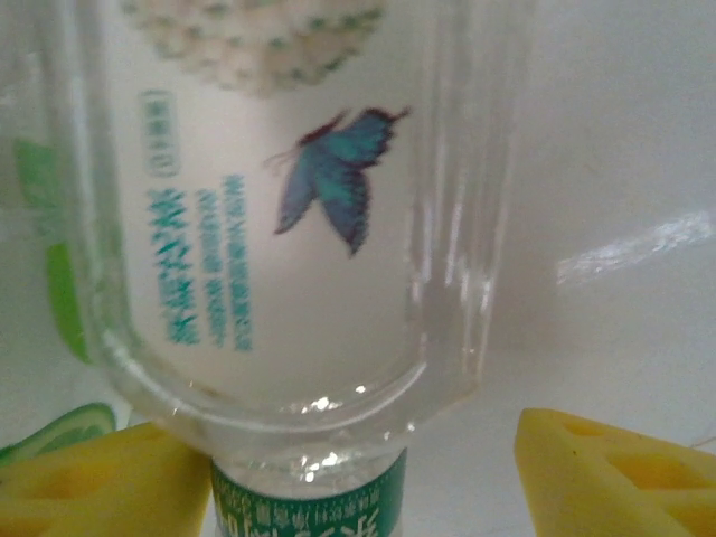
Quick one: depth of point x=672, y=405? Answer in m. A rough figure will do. About 0.11 meters.
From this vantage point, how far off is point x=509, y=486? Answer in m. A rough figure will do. It's 0.12 meters away.
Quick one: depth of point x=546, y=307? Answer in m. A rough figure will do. The camera is 0.10 meters from point x=546, y=307.
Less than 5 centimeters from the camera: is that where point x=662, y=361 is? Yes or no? No.
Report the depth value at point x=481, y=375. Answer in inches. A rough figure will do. Somewhere near 4 inches.
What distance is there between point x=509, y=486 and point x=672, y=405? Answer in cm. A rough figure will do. Roughly 5 centimeters.
